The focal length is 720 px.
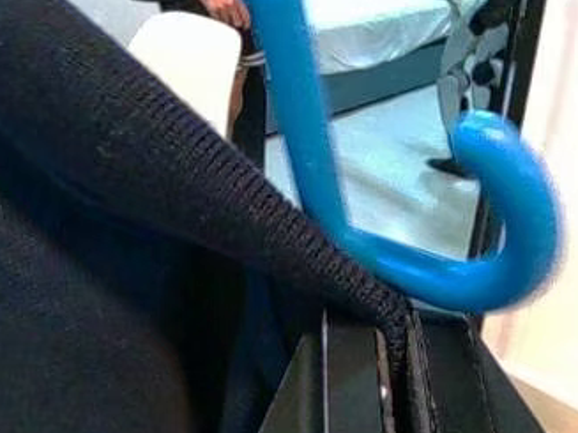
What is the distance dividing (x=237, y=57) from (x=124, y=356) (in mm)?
884

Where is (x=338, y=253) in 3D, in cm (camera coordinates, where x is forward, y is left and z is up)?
(8.7, -0.6, -0.4)

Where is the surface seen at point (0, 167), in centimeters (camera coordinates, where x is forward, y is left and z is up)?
(11.0, 4.4, 0.8)

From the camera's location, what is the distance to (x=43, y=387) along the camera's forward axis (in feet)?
0.381

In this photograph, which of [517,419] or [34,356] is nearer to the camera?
[517,419]

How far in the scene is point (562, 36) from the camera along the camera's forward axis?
1.014 metres

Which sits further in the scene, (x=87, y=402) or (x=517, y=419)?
(x=87, y=402)

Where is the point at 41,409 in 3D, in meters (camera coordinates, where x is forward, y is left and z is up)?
(0.117, 0.039, -0.031)

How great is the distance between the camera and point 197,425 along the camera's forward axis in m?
0.113

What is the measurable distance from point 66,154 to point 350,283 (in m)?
0.036

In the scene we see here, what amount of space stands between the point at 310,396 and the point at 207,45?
95.2 centimetres

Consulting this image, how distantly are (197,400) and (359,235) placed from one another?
0.045 metres

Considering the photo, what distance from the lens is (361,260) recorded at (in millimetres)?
82

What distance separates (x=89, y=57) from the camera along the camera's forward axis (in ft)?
0.255

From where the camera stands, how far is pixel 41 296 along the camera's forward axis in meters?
0.114

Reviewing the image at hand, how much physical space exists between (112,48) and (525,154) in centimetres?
4.7

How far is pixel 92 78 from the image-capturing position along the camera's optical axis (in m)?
0.078

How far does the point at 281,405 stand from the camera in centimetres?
7.9

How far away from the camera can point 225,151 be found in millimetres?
82
